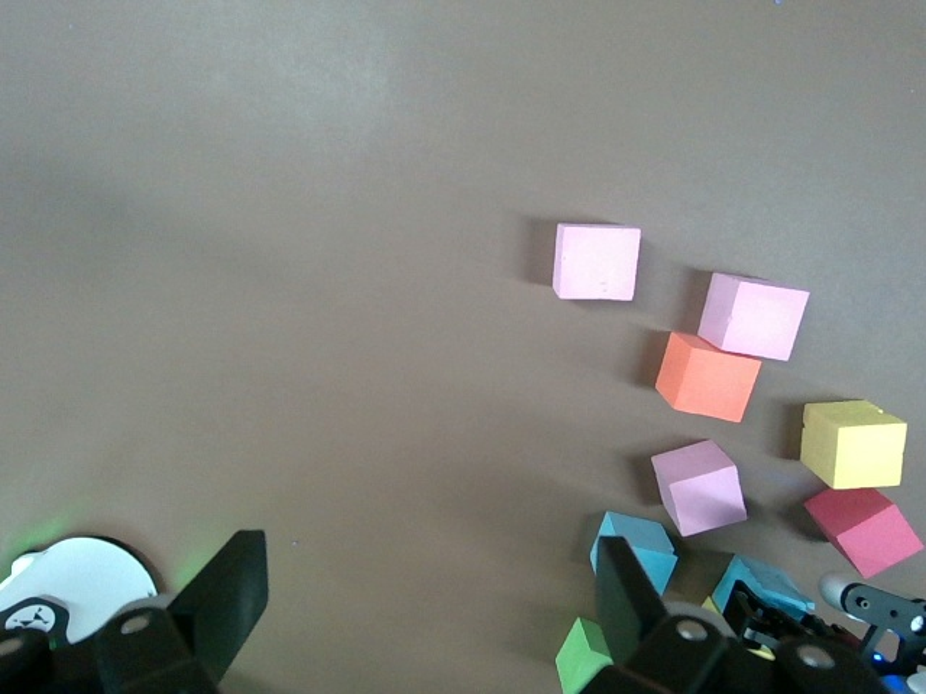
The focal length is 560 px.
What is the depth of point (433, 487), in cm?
60.0
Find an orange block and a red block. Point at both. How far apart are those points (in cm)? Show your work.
Orange block: pixel (709, 382), depth ~ 49.4 cm
Red block: pixel (857, 519), depth ~ 53.3 cm
Gap in the image plane ~ 20.9 cm
Depth gap = 53.3 - 49.4 = 3.9 cm
Total distance = sqrt(gap in the image plane**2 + depth gap**2) = sqrt(20.9**2 + 3.9**2) = 21.3 cm
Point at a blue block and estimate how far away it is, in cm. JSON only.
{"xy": [647, 538], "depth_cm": 56.5}
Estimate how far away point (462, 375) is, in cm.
56.5
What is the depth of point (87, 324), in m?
0.57
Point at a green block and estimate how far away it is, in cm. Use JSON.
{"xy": [583, 657], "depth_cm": 58.5}
